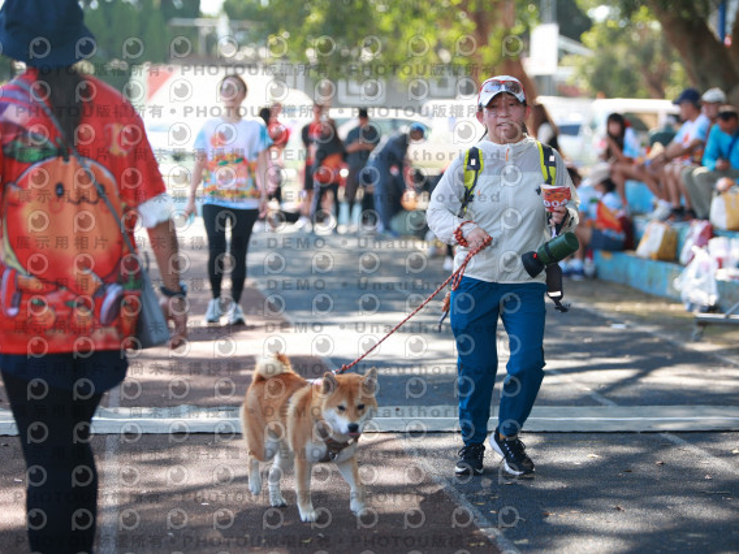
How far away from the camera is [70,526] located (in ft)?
13.1

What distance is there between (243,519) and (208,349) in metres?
4.88

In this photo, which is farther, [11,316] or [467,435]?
[467,435]

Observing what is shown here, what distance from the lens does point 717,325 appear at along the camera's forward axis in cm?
1221

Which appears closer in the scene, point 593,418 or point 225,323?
point 593,418

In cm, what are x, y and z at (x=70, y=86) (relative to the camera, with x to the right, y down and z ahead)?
(-98, -62, 392)

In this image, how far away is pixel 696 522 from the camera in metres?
5.72

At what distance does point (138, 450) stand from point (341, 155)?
1661 centimetres

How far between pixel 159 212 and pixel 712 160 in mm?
11603

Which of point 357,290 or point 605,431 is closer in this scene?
point 605,431

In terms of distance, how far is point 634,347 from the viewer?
36.1ft

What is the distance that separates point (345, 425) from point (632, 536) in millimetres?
1437

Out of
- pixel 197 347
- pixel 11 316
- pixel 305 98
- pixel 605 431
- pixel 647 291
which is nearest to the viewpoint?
pixel 11 316

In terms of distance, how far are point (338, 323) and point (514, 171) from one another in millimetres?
6085

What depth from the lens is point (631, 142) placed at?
61.1ft

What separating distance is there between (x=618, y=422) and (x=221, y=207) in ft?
15.6

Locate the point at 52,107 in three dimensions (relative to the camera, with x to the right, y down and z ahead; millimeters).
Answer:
(-1025, -550, 3890)

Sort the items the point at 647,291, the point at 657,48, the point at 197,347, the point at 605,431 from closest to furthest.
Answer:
the point at 605,431 < the point at 197,347 < the point at 647,291 < the point at 657,48

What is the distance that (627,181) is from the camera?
18217mm

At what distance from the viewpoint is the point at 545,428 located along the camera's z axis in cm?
762

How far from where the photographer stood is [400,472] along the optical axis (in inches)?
257

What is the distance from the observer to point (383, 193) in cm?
2173

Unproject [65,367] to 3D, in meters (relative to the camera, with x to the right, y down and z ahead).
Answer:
(-0.99, 0.29, 3.91)
